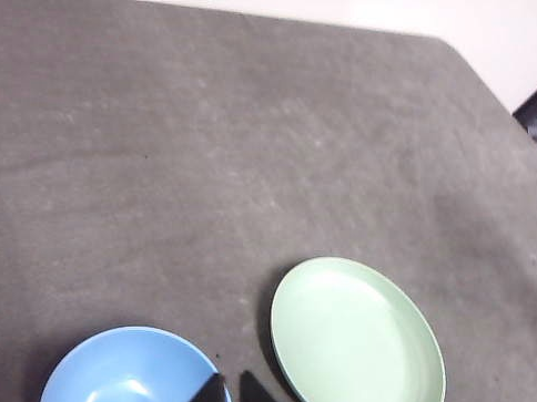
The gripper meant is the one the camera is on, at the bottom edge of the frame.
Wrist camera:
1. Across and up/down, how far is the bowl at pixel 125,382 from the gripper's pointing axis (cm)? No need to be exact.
9 left, then 16 down
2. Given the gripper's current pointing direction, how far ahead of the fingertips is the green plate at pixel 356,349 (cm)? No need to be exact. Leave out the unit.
36
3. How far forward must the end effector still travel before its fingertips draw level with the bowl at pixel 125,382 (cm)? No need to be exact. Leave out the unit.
24
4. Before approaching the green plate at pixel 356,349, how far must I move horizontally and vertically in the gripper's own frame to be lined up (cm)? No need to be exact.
13 right, then 19 down
